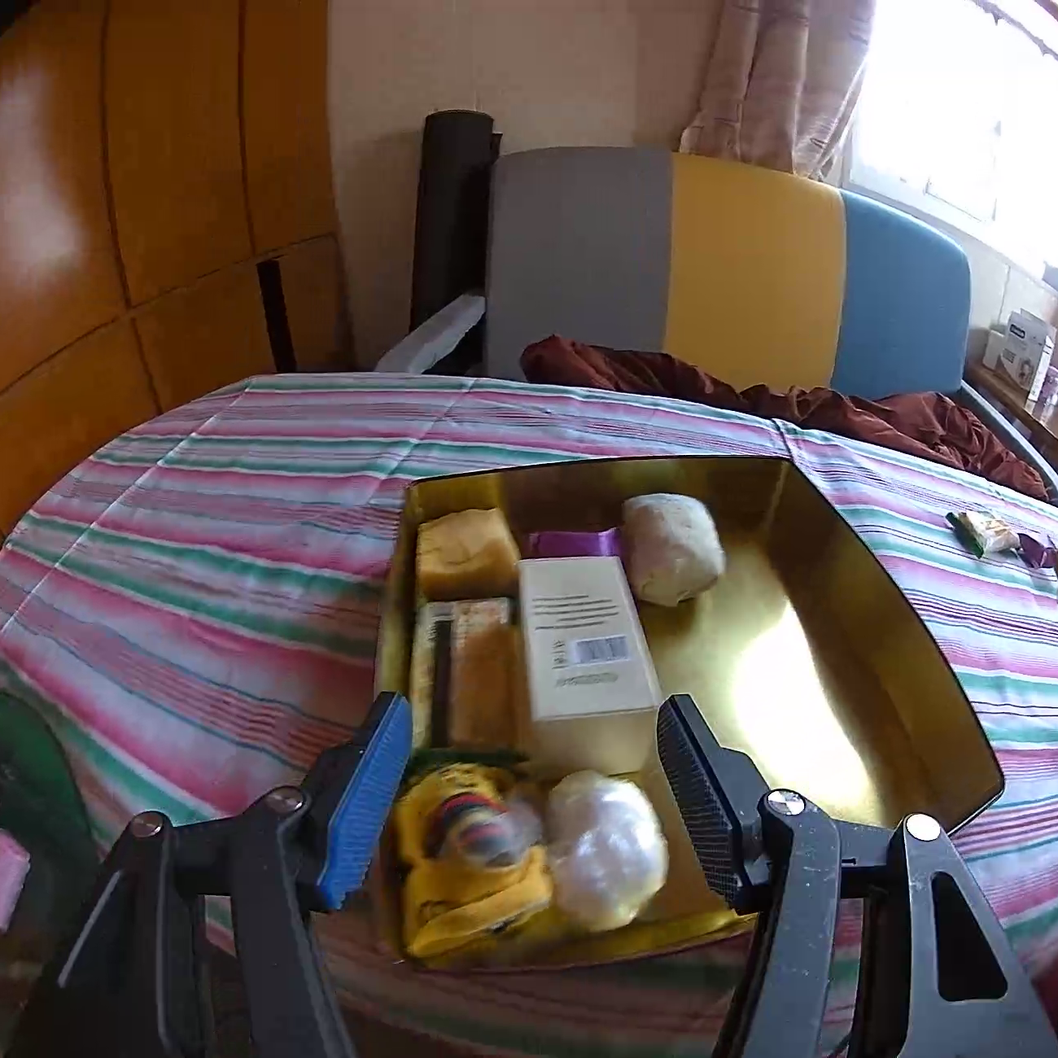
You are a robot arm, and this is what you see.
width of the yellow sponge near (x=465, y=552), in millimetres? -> About 59 mm
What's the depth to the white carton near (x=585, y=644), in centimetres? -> About 20.5 cm
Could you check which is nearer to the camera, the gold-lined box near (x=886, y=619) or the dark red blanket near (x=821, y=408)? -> The gold-lined box
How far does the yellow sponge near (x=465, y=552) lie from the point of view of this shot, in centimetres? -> About 28.1 cm
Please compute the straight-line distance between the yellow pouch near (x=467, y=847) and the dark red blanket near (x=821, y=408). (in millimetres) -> About 568 mm
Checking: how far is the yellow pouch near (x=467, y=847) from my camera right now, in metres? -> About 0.141 m
